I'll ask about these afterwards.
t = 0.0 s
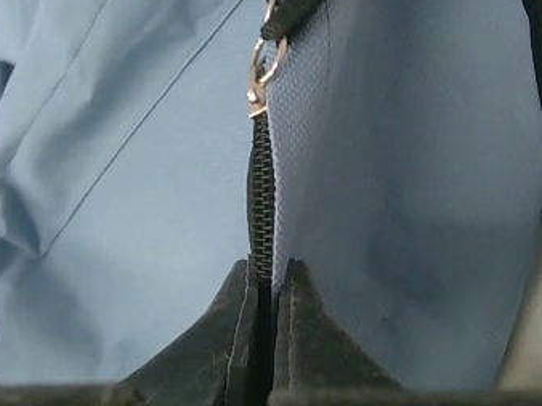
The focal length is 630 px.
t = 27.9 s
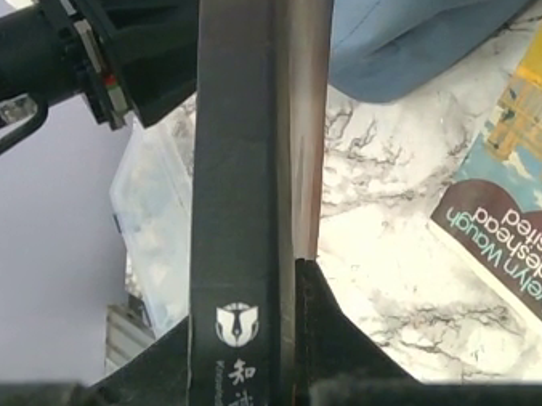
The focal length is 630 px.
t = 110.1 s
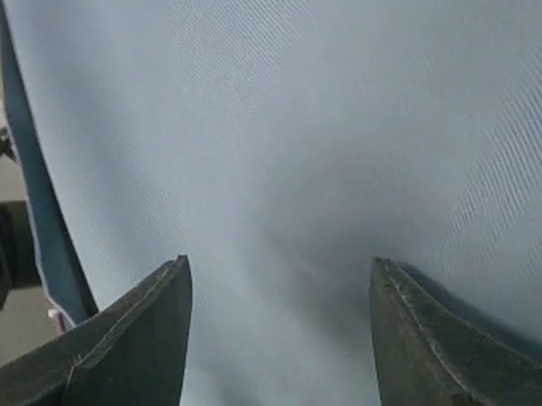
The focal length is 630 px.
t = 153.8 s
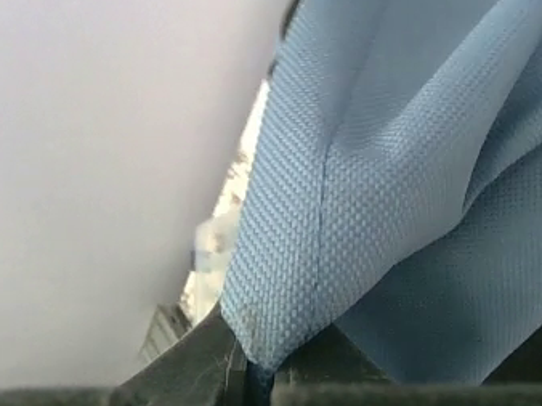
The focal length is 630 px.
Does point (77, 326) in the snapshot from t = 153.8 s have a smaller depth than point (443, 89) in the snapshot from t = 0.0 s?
no
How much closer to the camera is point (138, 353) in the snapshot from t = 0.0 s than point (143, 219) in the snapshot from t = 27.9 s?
361 mm
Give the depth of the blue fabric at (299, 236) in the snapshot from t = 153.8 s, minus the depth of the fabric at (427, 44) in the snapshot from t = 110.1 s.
-28 mm
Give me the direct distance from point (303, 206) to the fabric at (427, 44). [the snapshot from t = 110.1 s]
around 51 mm
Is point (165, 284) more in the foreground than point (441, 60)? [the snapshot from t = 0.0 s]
no
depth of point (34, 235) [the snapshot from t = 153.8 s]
around 792 mm
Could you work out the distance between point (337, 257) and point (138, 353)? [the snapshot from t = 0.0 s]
around 159 mm
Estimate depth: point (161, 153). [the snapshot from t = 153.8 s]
around 825 mm
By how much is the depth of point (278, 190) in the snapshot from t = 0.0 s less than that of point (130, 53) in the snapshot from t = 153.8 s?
634 mm
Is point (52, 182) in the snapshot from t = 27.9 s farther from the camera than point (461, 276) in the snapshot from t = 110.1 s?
yes
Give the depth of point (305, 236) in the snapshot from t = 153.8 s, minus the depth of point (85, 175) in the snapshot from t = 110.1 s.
-133 mm
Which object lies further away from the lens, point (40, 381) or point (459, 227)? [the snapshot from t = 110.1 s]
point (459, 227)
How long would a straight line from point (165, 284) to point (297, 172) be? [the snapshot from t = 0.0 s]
around 161 mm
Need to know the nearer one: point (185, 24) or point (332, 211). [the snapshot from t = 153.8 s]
point (332, 211)
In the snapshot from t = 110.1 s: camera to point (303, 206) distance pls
around 156 mm
